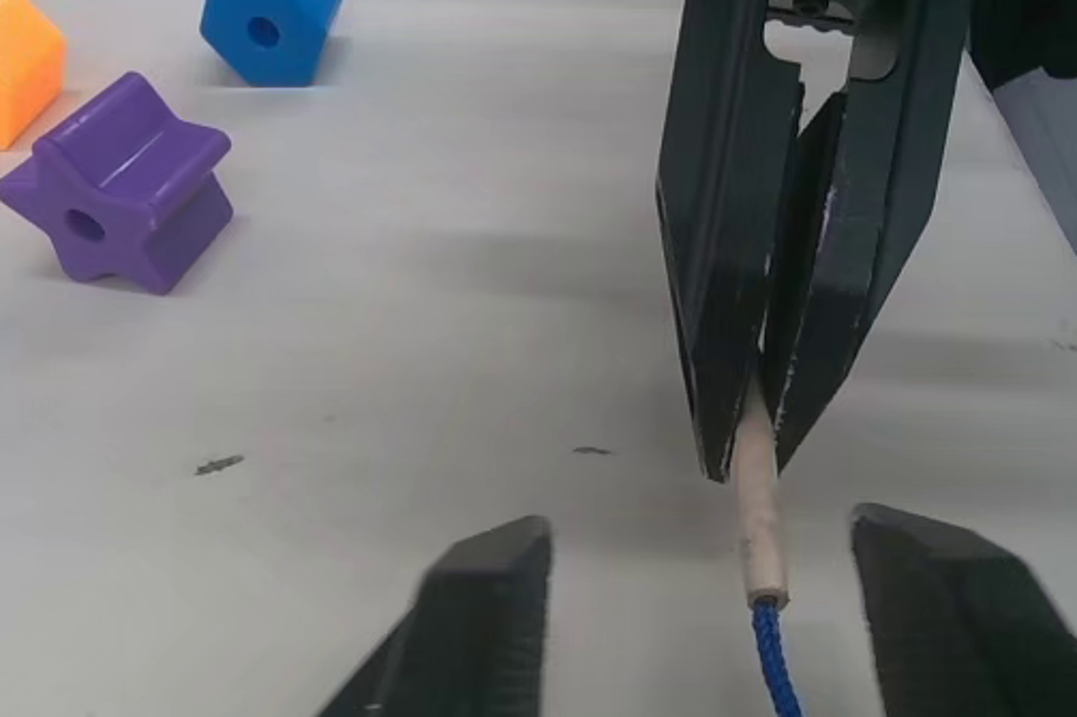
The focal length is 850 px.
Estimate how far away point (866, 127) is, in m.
0.103
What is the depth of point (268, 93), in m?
0.223
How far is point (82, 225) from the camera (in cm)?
16.1
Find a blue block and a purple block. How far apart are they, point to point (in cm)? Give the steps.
Blue block: pixel (272, 3), depth ≈ 20.2 cm
Purple block: pixel (120, 185), depth ≈ 15.8 cm
Gap in the image plane ≈ 5.9 cm
Depth gap = 20.2 − 15.8 = 4.4 cm
Straight-line distance = √(gap in the image plane² + depth gap²) = √(5.9² + 4.4²) = 7.4 cm
